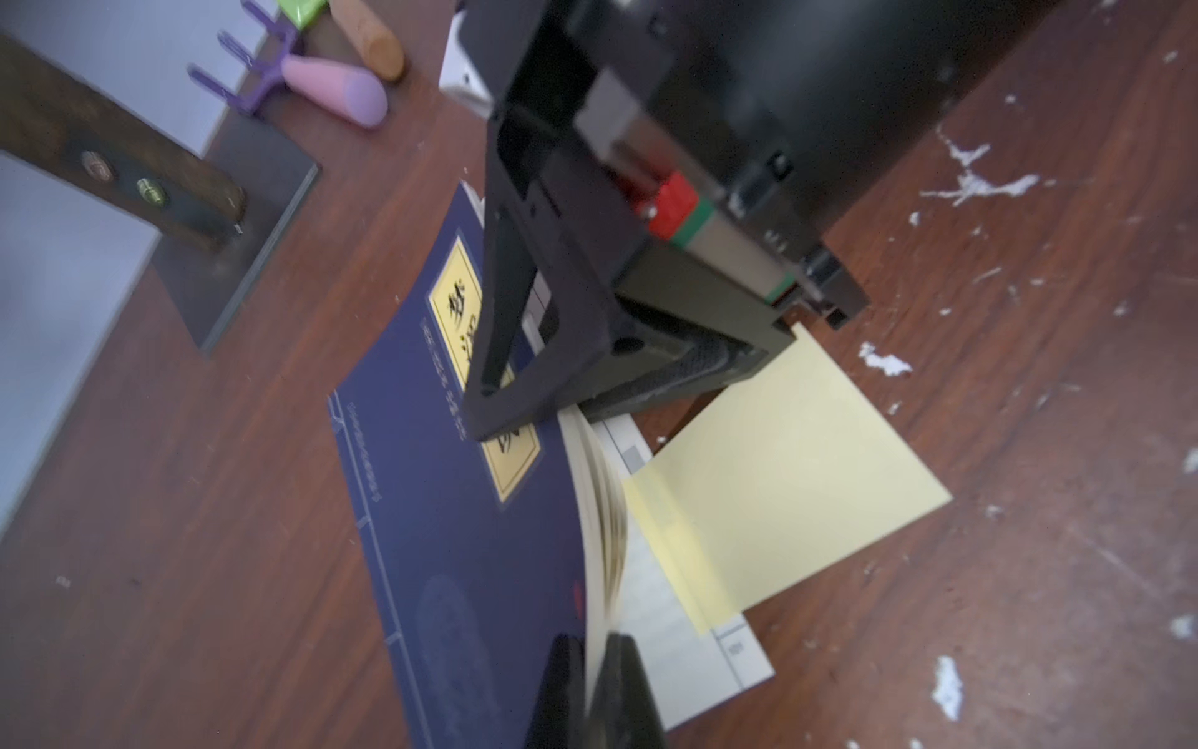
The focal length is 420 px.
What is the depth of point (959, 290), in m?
0.12
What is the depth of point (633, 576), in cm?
14.2
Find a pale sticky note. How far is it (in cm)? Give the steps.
Location: (788, 477)
Edge pixels: (674, 586), (876, 410)
Span in the image = √((876 - 674)² + (586 - 410)²) = 268 px
True span ≈ 8.1 cm
Depth = focal length · true span / span in the image = 420 · 8.1 / 268 = 12.7 cm
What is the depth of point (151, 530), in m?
0.28
